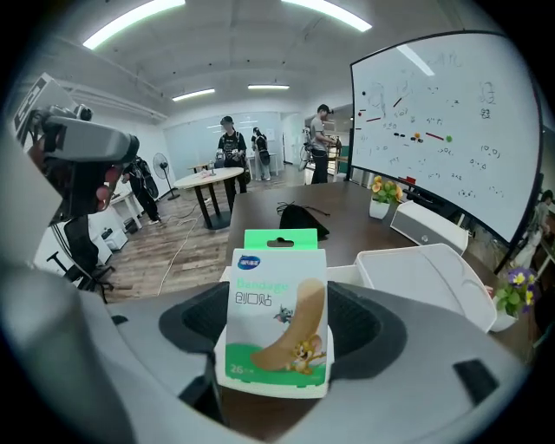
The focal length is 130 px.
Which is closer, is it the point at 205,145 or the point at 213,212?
the point at 213,212

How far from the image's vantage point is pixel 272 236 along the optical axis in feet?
0.33

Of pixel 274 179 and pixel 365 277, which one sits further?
pixel 274 179

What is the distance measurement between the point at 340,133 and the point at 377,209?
443.0 cm

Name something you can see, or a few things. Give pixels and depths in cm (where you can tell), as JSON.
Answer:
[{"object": "blue oval logo", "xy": [250, 257], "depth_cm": 9.0}, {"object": "whiteboard", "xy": [443, 122]}]

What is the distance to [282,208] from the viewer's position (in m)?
0.54

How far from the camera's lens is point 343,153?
295.1cm

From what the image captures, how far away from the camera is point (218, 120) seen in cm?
357.5

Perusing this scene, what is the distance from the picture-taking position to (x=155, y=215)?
2.03 meters

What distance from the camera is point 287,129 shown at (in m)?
4.53

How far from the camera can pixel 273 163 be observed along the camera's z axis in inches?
168.12

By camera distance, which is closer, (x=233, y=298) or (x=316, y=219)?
(x=233, y=298)

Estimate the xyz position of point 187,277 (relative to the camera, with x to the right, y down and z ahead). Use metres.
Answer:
(-0.868, 0.559, 1.071)

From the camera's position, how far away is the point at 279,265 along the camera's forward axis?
0.282 feet

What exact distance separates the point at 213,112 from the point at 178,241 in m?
4.41

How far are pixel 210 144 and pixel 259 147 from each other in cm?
193.9

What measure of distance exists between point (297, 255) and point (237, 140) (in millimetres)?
2291

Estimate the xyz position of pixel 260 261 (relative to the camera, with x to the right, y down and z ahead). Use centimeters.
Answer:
(-1.1, 2.9, 8.8)
